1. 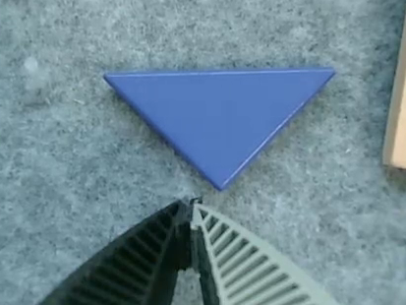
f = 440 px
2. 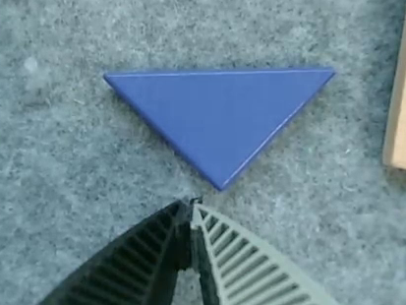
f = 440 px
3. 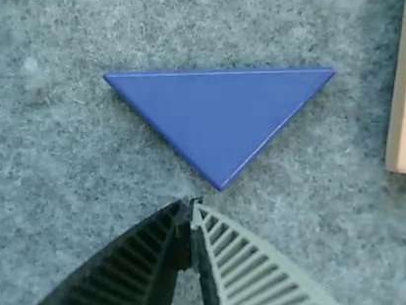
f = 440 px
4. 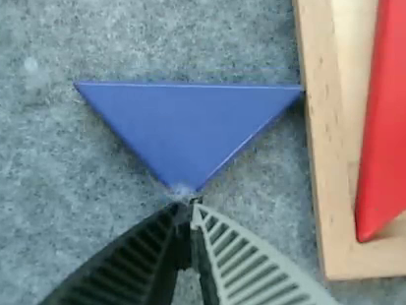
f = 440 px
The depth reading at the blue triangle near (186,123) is 124 mm.
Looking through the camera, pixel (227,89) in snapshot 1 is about 117 mm away.
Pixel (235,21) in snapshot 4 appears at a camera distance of 127 mm.
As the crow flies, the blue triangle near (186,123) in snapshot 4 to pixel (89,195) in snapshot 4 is 35 mm.
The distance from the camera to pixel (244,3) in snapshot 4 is 127 mm.
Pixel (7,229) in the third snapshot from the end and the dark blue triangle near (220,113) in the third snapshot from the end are 70 mm apart.
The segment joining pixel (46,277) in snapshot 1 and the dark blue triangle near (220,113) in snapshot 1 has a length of 69 mm.
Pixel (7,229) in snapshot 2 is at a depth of 129 mm.
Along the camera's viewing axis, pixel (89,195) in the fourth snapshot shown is 128 mm out.
